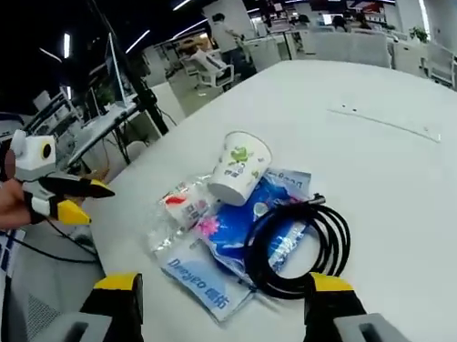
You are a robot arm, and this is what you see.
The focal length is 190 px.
Width-wise, the white paper cup near x=244, y=159 comes in at 57mm.
The longest side of the white paper cup near x=244, y=159 is approximately 93mm.
The distance from the white paper cup near x=244, y=159 to the blue tissue packet near x=224, y=229 is 90mm.
